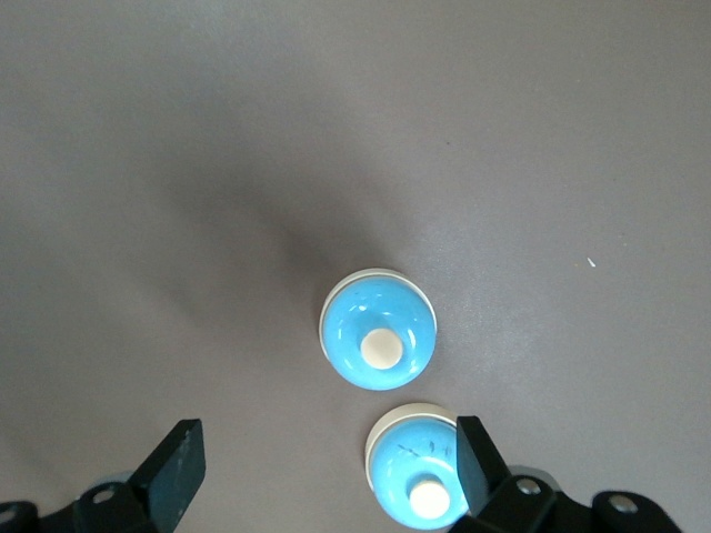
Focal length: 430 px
Question: Checking: how far is point 634,180 from my camera right now?
Answer: 0.231 m.

Question: Tell me the distance from the camera to point 233,171.
Answer: 0.232 m.

Question: Using depth, how far is point 499,34 from point 528,238?
Answer: 0.108 m.

Question: How far away from the viewer does point 528,399 sit?
Answer: 0.246 m.

Question: Tell me the distance from the camera to point 528,238.
Answer: 0.235 m.

Question: Any idea how far point 233,171 is from point 528,399?
Answer: 0.209 m.

Question: Camera distance of point 499,34?
Answer: 0.223 m.

